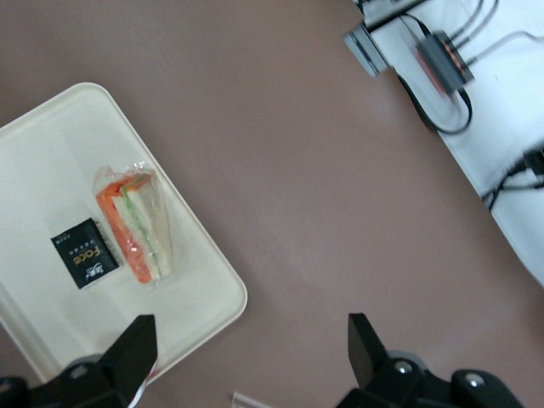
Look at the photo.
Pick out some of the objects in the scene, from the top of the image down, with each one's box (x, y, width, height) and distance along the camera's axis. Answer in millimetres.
- black electronic adapter: [416, 31, 57, 64], 483 mm
- white plastic tray: [0, 83, 247, 298], 432 mm
- wrapped sandwich: [96, 168, 76, 115], 336 mm

